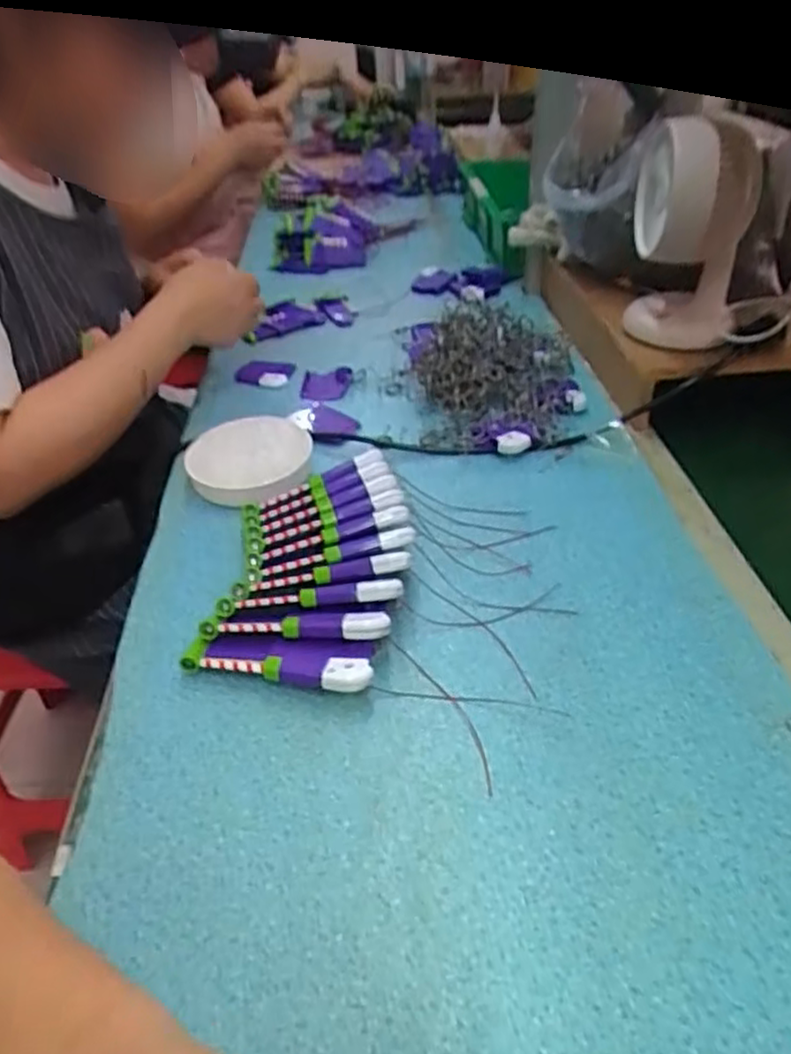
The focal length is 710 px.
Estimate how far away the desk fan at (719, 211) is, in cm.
66.1
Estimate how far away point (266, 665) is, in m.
0.42
